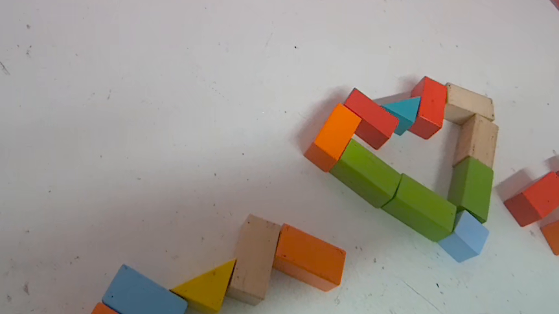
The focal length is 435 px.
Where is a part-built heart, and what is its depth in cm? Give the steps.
Location: (419, 207)
Opposite edges: (347, 97), (491, 191)
Size in pixels = √((491 − 347)² + (191 − 97)²) = 172 px
Physical size ≈ 17.2 cm
Depth = focal length × physical size ÷ size in pixels = 435 × 17.2 ÷ 172 = 43.5 cm
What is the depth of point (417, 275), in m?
0.416
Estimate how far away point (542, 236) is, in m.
0.474
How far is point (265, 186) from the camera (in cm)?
42.6
